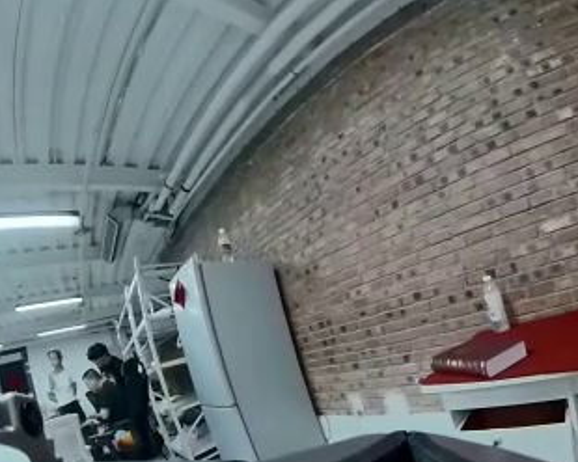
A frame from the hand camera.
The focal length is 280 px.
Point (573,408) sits 0.29 metres from the camera.
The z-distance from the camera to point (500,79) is 0.97 metres.
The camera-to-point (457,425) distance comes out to 0.51 metres.
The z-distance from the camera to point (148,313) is 2.68 metres.
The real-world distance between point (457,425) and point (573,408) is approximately 0.30 metres.
